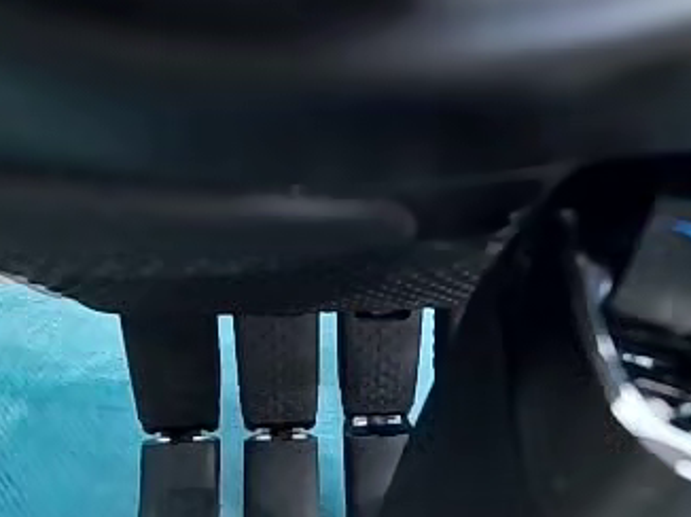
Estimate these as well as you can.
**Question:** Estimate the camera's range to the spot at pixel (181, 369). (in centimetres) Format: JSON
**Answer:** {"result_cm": 13.1}

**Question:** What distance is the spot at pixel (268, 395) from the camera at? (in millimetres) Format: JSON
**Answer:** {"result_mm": 138}

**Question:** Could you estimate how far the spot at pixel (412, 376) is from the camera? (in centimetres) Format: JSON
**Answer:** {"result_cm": 13.4}

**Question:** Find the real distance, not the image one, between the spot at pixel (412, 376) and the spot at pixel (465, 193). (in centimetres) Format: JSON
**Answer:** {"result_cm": 7.4}

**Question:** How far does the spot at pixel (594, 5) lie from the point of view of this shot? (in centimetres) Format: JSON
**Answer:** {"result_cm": 5.3}

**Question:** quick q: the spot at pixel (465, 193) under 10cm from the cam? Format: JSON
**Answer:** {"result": true}

